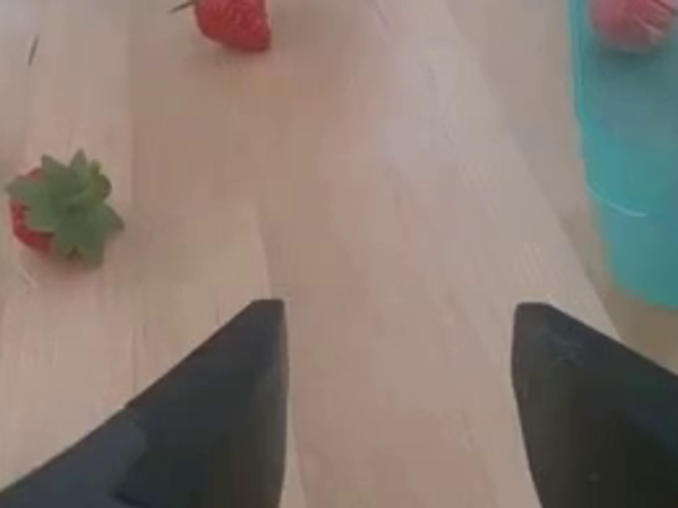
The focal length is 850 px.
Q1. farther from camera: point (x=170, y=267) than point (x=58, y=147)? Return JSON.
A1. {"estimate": false}

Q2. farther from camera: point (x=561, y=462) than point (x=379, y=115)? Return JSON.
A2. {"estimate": false}

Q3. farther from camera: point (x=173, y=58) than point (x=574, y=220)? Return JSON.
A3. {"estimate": true}

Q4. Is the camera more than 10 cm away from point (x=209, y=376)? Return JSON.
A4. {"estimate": false}

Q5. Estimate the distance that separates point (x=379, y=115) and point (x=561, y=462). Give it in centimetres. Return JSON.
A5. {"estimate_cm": 23.9}

